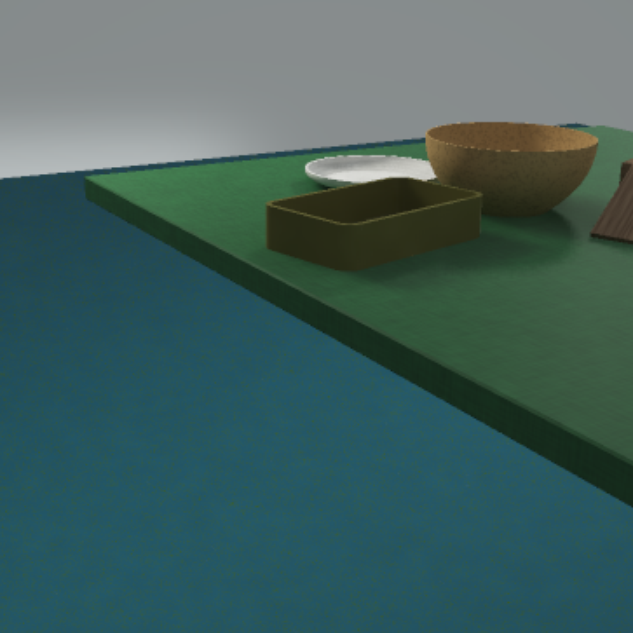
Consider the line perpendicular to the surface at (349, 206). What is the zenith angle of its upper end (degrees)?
90 degrees
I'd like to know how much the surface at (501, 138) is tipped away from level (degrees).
78 degrees
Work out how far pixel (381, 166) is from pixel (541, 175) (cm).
32.6 centimeters
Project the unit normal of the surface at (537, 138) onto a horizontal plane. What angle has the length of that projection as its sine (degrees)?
80 degrees
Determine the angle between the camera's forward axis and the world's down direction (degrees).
71 degrees
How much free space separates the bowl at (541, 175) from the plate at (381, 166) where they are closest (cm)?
2.5 centimeters
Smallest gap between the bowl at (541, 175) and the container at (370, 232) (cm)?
3.1 centimeters
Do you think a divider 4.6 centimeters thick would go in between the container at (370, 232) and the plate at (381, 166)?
yep
